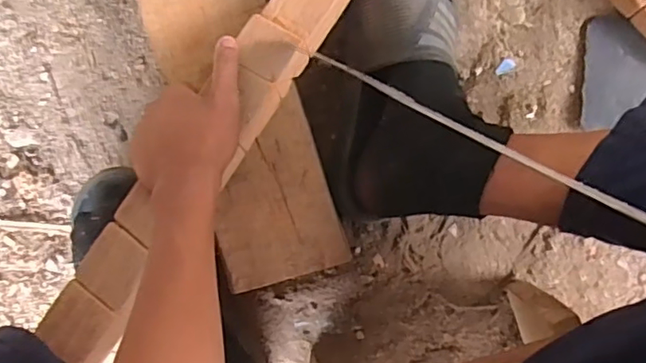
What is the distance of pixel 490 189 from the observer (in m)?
0.45

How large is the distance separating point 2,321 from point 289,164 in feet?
1.17

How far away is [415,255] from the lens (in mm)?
566

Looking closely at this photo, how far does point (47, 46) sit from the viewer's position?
22.92 inches

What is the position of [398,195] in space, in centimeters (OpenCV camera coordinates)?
(6.4, 1.2, 49.0)

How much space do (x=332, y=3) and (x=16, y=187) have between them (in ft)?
1.24

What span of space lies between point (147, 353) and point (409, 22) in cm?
33.2

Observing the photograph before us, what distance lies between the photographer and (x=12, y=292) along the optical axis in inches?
23.06

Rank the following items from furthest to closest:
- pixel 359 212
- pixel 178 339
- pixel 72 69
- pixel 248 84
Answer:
pixel 72 69 > pixel 359 212 > pixel 248 84 > pixel 178 339

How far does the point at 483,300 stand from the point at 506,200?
0.16 metres

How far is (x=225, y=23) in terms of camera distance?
511 millimetres

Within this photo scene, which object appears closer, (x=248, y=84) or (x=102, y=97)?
(x=248, y=84)

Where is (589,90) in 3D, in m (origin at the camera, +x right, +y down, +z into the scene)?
(0.256, -0.088, 0.563)

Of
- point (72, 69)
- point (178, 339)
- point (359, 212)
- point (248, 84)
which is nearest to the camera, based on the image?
point (178, 339)

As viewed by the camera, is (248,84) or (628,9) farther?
(628,9)

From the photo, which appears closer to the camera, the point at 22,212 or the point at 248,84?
the point at 248,84

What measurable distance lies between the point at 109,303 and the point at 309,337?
0.21 metres

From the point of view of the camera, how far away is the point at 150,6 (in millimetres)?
513

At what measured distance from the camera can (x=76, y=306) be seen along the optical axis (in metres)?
0.43

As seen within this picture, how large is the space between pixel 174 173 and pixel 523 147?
261 mm

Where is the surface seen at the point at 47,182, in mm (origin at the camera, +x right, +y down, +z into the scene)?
(-290, 1, 582)

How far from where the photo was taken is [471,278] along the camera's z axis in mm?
564

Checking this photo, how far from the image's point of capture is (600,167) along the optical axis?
0.39 m
